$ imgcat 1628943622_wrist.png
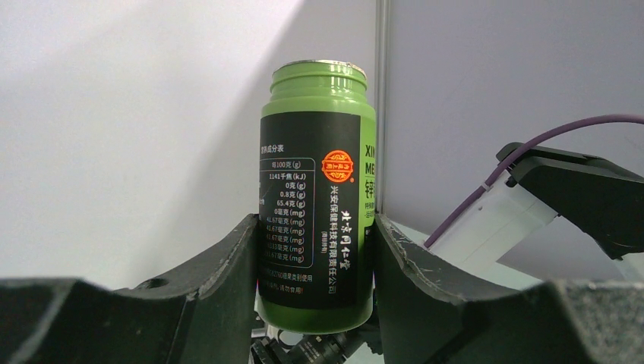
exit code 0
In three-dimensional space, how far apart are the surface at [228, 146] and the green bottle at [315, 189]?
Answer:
63.2 cm or so.
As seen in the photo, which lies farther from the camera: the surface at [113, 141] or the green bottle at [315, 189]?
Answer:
It's the surface at [113, 141].
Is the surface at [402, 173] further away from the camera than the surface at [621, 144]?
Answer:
Yes
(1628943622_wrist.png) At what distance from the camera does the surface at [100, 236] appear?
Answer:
Approximately 58.1 cm.
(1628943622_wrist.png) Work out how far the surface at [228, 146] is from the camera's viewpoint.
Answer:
It's about 71.1 cm away.
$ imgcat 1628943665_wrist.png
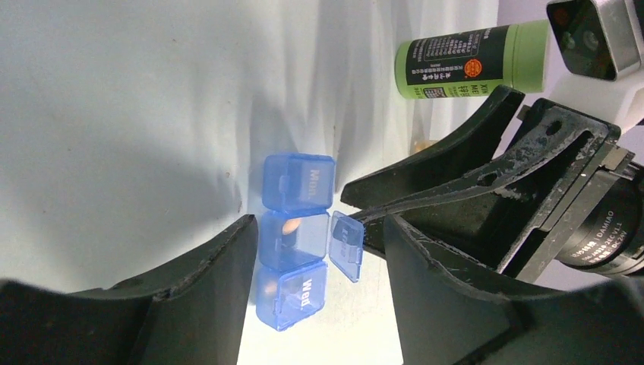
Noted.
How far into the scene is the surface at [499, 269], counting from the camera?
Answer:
It's about 15.5 cm away.
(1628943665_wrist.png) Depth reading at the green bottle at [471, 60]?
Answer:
Estimated at 23.7 cm.
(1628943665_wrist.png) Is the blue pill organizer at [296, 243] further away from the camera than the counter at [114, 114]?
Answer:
Yes
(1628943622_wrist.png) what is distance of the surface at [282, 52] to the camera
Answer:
That's 74.9 cm.
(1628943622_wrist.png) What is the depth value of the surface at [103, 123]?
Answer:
Maybe 54.9 cm.
